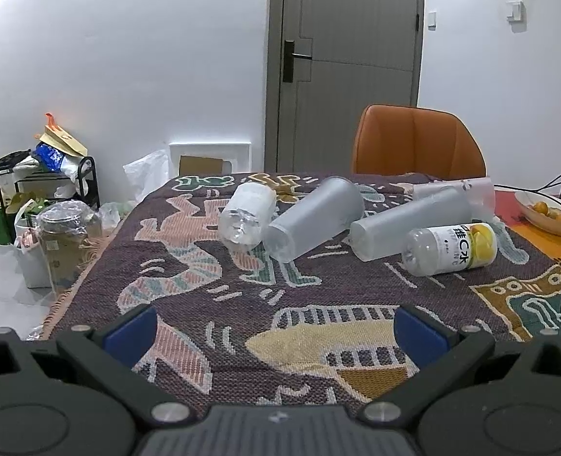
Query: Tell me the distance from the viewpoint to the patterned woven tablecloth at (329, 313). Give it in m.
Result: 0.375 meters
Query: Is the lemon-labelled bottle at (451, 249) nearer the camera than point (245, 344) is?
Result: No
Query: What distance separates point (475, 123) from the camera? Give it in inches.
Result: 54.8 inches
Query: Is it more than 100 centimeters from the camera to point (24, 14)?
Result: Yes
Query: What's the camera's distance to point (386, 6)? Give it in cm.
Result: 166.9 centimeters
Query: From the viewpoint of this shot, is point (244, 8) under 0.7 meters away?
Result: No
